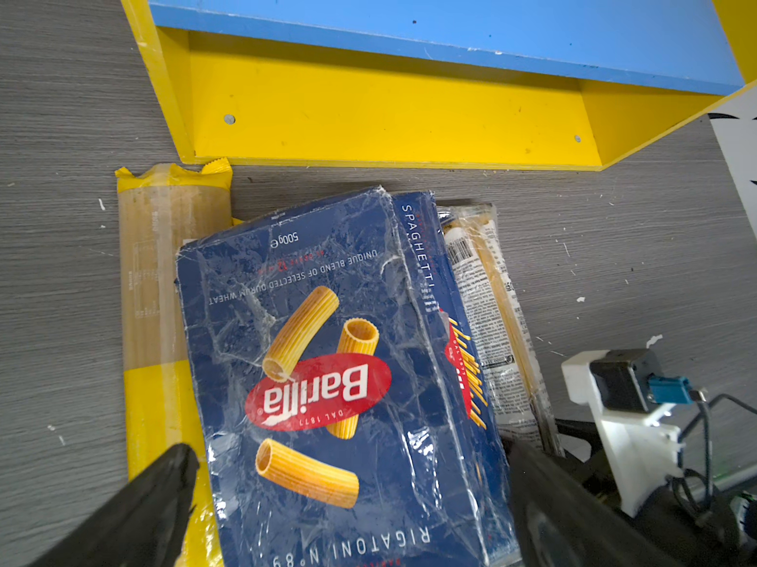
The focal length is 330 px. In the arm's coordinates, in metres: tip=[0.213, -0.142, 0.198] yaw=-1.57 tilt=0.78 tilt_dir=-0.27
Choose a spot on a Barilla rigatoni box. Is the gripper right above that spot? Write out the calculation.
Barilla rigatoni box: at (356, 474)
Going straight down, the gripper lands at: (298, 423)
Gap right in the image ≈ 0.031 m
Gap up in the image ≈ -0.025 m
Image right, in the arm's axes = (cos(yaw), sin(yaw)) = (cos(-1.57), sin(-1.57)) = (0.001, -1.000)
Image up, in the arm's axes = (-sin(yaw), cos(yaw)) = (1.000, 0.001)
Move = gap right · image right + gap up · image up = 0.031 · (0.001, -1.000) + (-0.025) · (1.000, 0.001) = (-0.025, -0.031) m
Goal = tip + move = (0.213, -0.142) + (-0.025, -0.031) = (0.188, -0.173) m
Distance to move = √((-0.025)² + (-0.031)²) = 0.040 m
Lined up (within 0.02 m)? 0.040 ≥ 0.02, so no
